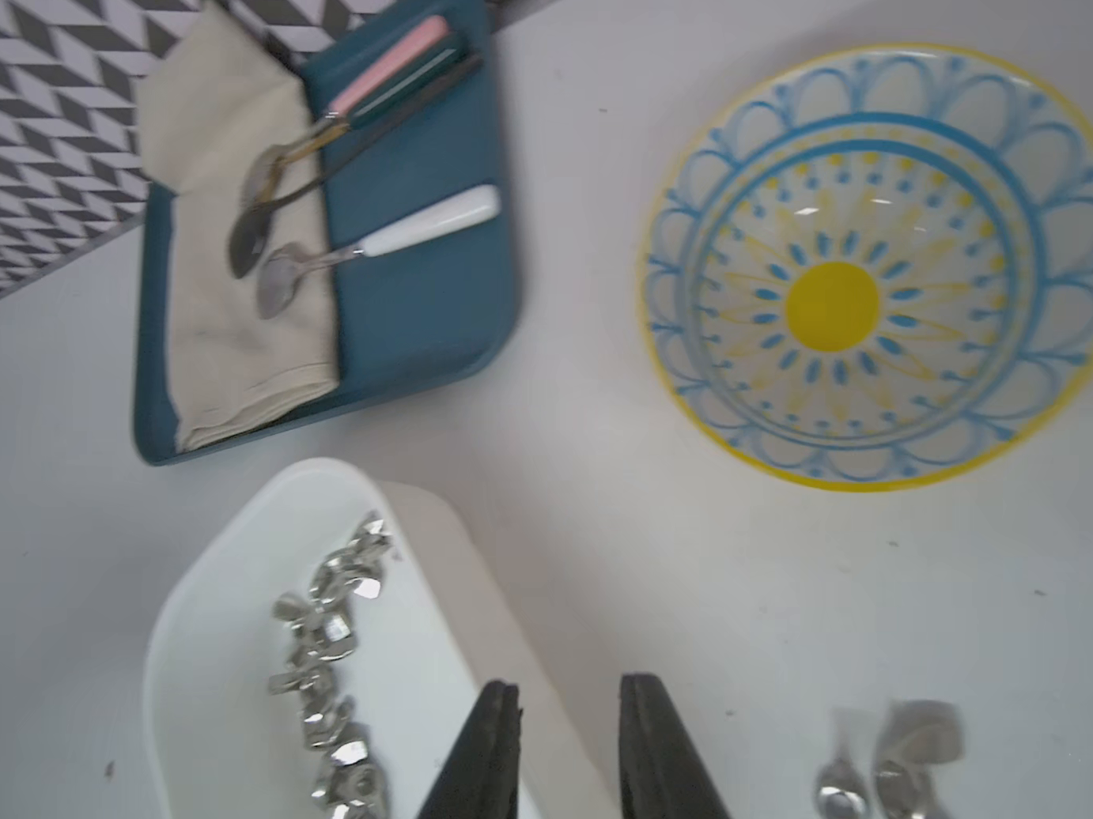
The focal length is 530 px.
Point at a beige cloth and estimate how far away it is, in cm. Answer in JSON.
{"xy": [220, 101], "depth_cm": 33.6}
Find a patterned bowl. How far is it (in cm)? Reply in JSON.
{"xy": [884, 272], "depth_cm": 18.2}
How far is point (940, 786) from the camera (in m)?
0.162
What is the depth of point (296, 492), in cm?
22.6
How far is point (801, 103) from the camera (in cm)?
17.5
